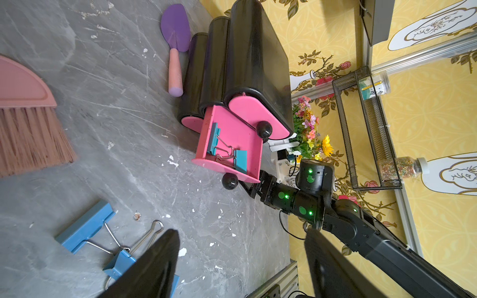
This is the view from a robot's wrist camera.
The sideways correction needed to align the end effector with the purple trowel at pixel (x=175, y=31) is 137 mm to the left.
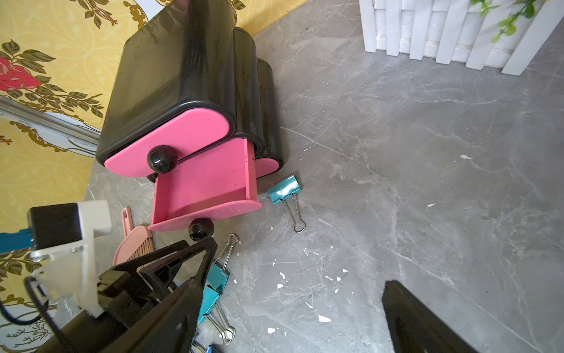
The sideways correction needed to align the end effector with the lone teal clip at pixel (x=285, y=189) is 6 mm to the left.
